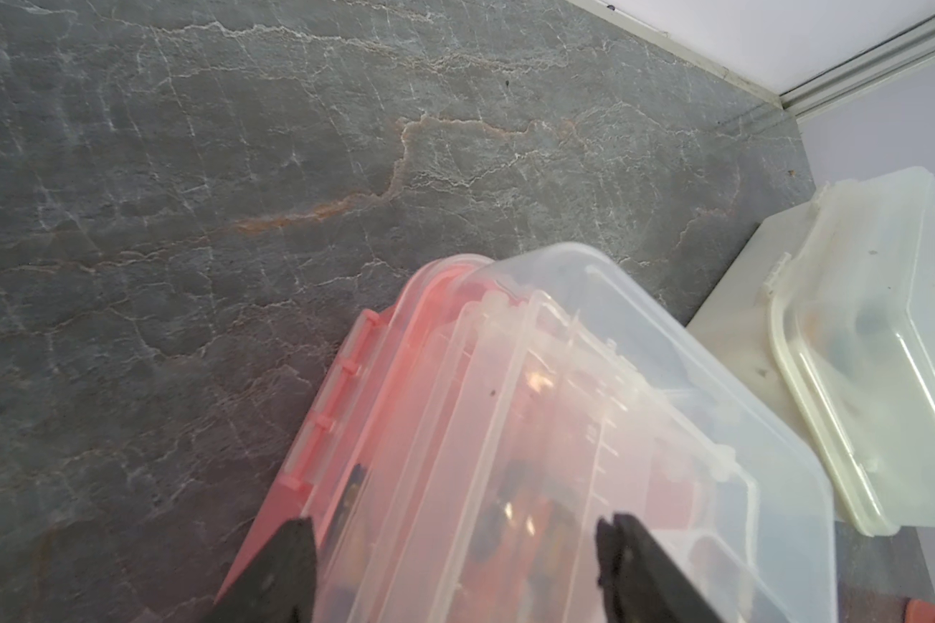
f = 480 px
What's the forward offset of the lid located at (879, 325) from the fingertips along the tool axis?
16.0cm
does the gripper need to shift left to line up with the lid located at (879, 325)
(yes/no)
no
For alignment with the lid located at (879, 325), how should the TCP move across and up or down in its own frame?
23.6cm to the right and 5.5cm down
